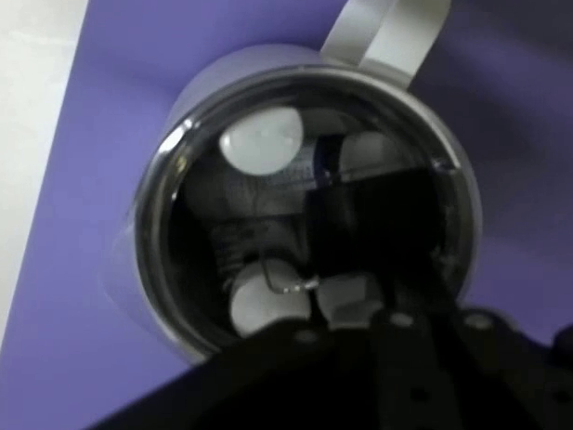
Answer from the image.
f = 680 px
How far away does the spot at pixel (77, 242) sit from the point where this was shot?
26.6 centimetres or so.
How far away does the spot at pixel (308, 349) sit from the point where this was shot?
11.6 centimetres or so.
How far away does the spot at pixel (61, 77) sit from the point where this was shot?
24.7 centimetres or so.
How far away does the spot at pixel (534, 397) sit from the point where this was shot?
9.8 centimetres or so.
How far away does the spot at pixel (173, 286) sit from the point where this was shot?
17.7 centimetres or so.
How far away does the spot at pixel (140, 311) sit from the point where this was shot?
27.6 centimetres or so.
